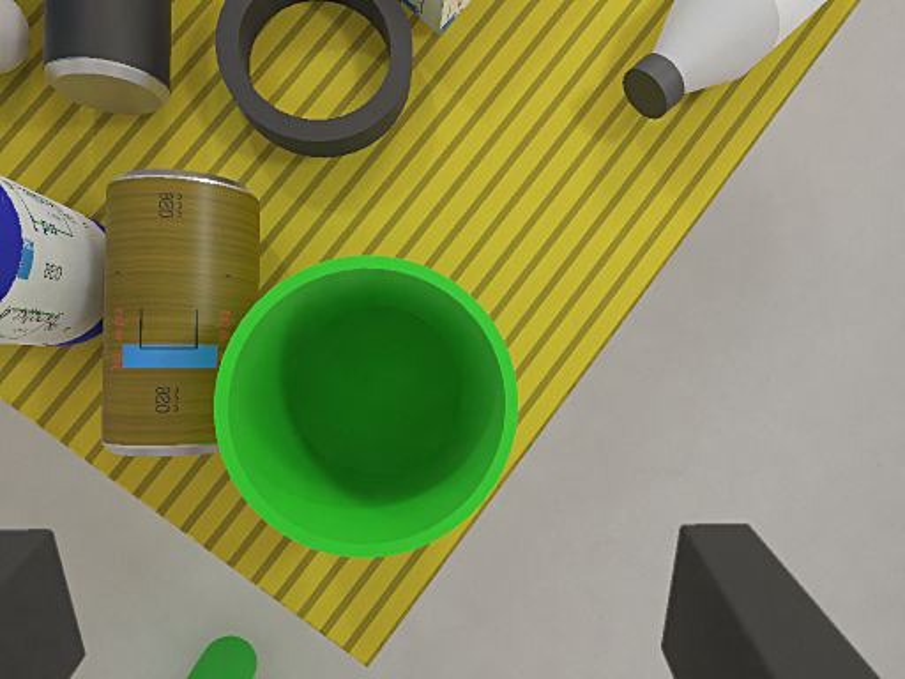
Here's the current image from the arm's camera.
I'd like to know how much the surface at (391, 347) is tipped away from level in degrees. 0
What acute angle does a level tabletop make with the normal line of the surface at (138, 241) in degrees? 75
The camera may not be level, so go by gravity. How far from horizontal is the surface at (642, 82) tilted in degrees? 89
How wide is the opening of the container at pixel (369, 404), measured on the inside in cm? 9.5
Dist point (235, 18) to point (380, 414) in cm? 21.3
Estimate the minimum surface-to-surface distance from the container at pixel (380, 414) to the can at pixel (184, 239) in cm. 0.6
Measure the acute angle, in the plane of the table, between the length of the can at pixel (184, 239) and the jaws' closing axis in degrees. 90
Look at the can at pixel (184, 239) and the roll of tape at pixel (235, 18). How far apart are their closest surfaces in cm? 3.4
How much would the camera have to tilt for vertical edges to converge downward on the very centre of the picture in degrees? 6
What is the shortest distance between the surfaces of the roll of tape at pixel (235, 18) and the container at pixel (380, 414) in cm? 7.8
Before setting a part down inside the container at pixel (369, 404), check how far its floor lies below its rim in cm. 11.1
